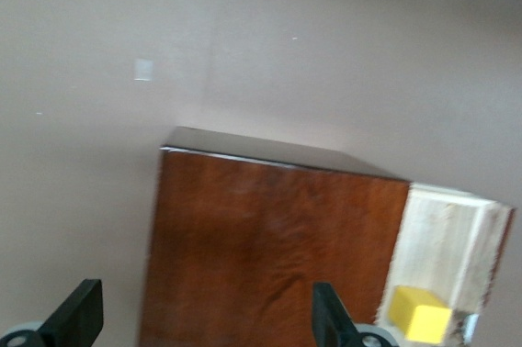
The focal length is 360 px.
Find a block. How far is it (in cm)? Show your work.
Position in the image: (419, 314)
Opposite edges: (410, 341), (426, 291)
Span in the image = sqrt((426 - 410)^2 + (341 - 291)^2) = 52 px
Physical span ≈ 6.8 cm
Depth = focal length * physical span / span in the image = 360 * 6.8 / 52 = 47.1 cm
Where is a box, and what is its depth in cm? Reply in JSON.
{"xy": [274, 244], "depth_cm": 36.0}
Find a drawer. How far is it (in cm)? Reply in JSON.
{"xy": [448, 244], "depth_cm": 46.7}
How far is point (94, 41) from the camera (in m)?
0.507
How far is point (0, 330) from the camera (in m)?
0.562
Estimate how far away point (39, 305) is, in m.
0.564
